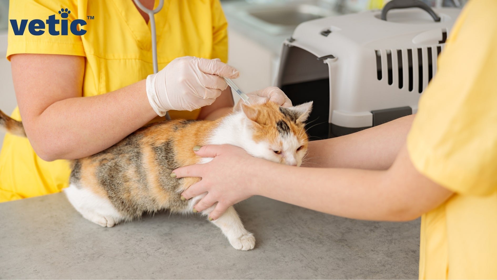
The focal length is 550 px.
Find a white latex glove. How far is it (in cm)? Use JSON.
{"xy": [187, 84], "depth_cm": 83.2}
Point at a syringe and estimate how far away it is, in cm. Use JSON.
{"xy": [238, 91], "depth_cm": 89.2}
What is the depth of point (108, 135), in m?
0.88
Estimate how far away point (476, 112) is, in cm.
57.8
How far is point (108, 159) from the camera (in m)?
0.93
